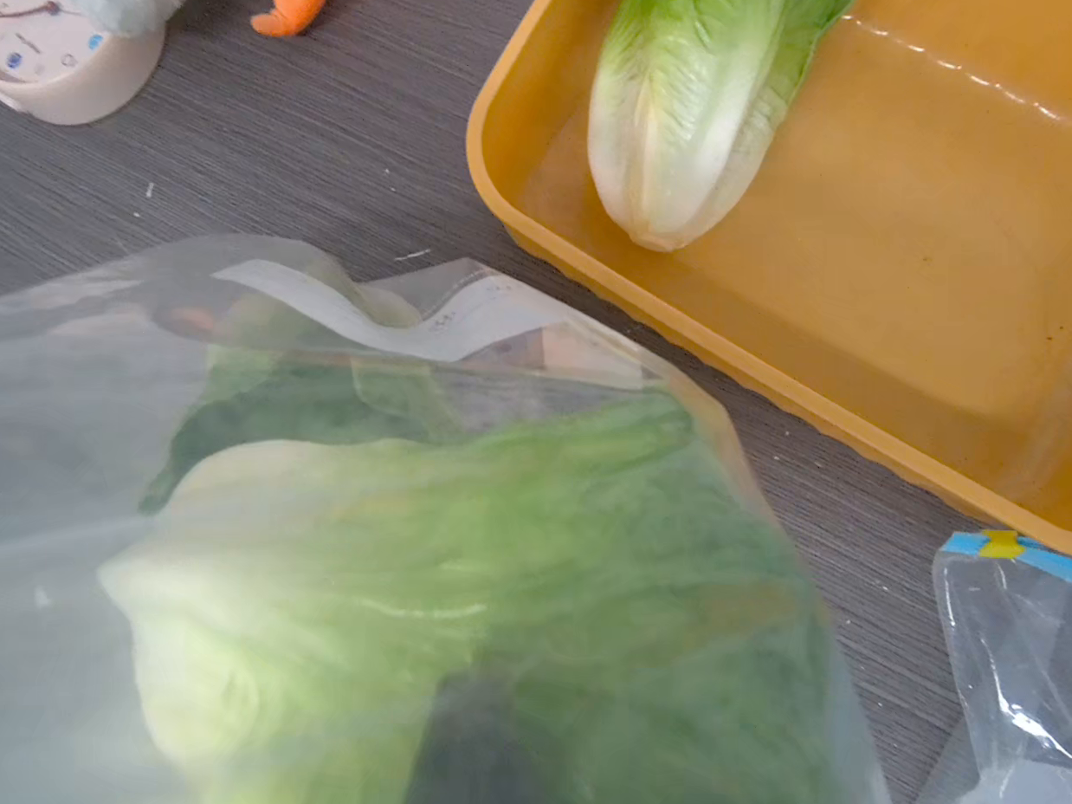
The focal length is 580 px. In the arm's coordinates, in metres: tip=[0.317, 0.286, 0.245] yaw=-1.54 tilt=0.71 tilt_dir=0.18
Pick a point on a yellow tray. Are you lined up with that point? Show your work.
Yellow tray: at (1036, 406)
Spot straight below the gripper: (543, 584)
Offset right in the image ≈ 0.250 m
Offset up in the image ≈ 0.084 m
Image right, in the arm's axes = (cos(yaw), sin(yaw)) = (cos(-1.54), sin(-1.54)) = (0.031, -1.000)
Image up, in the arm's axes = (-sin(yaw), cos(yaw)) = (1.000, 0.031)
Move = offset right · image right + offset up · image up = 0.250 · (0.031, -1.000) + 0.084 · (1.000, 0.031) = (0.092, -0.247) m
Goal = tip + move = (0.317, 0.286) + (0.092, -0.247) = (0.409, 0.039) m
Distance to move = √(0.092² + (-0.247)²) = 0.264 m
Lined up (within 0.02 m)? 0.264 ≥ 0.02, so no
